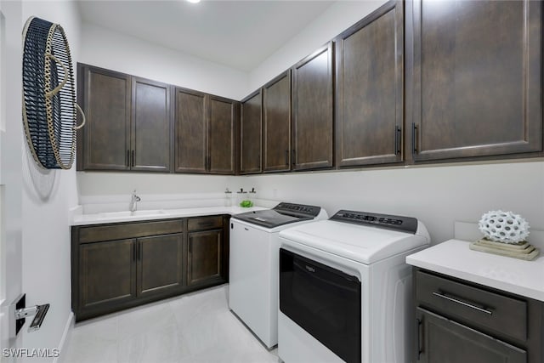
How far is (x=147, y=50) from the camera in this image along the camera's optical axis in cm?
290

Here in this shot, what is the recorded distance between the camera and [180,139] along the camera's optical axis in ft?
9.33

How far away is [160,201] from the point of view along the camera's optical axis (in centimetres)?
301

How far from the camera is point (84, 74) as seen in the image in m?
2.29

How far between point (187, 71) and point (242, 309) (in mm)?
3030

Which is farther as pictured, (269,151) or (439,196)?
(269,151)

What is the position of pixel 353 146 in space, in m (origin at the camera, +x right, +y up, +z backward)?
(0.59, 0.25, -1.67)

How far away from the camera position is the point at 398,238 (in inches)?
52.2

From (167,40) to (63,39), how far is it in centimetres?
181

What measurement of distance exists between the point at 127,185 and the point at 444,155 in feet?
10.2

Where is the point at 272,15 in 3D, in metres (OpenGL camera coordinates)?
(0.00, 1.74, -2.43)

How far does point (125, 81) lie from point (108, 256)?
71.9 inches

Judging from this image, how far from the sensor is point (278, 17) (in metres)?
2.45

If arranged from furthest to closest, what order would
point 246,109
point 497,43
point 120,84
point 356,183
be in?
1. point 246,109
2. point 120,84
3. point 356,183
4. point 497,43

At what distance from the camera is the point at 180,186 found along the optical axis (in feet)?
10.4

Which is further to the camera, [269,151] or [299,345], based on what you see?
[269,151]

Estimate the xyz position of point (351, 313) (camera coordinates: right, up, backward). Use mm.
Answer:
(415, -687, -1209)

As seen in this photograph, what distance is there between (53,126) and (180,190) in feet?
6.80

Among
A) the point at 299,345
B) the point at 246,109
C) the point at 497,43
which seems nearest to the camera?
the point at 497,43

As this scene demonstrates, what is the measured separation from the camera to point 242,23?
2.55 meters

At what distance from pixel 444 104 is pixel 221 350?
224 cm

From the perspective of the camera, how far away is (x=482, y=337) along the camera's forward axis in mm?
922

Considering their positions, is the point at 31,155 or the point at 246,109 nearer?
the point at 31,155
